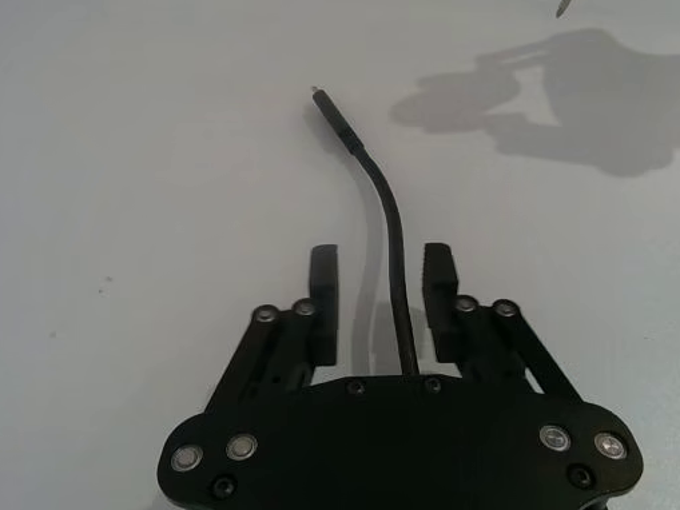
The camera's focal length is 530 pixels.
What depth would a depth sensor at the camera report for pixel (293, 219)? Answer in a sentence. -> The depth of pixel (293, 219) is 214 mm.
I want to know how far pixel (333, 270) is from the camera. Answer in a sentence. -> As far as I can tell, pixel (333, 270) is 167 mm from the camera.
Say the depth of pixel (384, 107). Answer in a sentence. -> The distance between the lens and pixel (384, 107) is 247 mm.
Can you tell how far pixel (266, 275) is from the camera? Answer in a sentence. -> The camera sees pixel (266, 275) at a depth of 201 mm.
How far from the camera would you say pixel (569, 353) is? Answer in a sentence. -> The estimated depth of pixel (569, 353) from the camera is 173 mm.
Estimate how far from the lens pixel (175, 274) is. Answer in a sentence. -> From the viewpoint of this photo, pixel (175, 274) is 203 mm away.
